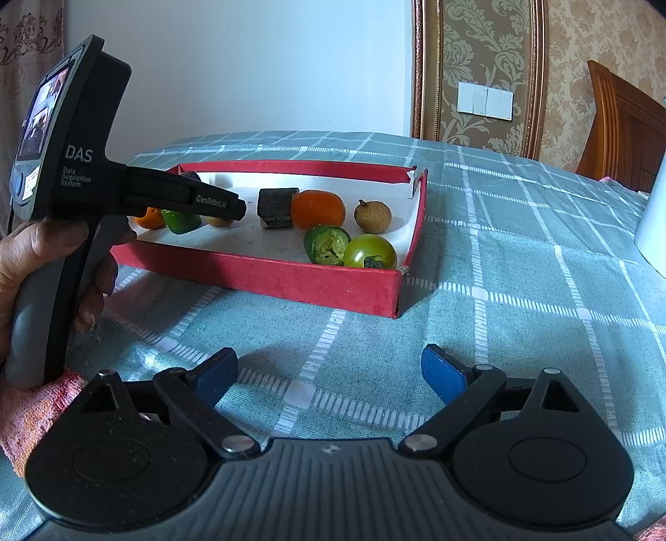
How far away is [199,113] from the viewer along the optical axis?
0.845 metres

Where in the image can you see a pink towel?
(33, 412)

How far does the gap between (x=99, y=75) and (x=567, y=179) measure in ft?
2.179

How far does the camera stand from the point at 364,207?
0.252 meters

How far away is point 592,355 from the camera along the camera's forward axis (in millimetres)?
145

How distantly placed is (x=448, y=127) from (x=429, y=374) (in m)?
0.820

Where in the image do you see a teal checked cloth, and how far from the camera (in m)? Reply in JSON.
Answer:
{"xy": [520, 258], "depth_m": 0.234}

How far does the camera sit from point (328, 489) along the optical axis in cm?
4.4

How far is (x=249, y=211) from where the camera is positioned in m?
0.306

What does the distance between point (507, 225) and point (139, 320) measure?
339 mm

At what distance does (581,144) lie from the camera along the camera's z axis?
29.24 inches

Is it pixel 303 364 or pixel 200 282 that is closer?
pixel 303 364

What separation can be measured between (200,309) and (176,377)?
120 millimetres

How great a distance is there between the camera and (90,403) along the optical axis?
62mm

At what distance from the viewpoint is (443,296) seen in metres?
0.198

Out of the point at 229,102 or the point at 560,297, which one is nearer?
the point at 560,297

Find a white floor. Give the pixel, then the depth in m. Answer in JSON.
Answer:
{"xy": [267, 244], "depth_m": 0.256}

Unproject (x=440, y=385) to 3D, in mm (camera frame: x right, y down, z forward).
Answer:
(45, 44, 116)

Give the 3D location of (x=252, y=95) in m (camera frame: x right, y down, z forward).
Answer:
(-0.238, -0.553, 0.812)

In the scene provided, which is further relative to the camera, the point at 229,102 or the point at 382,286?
the point at 229,102
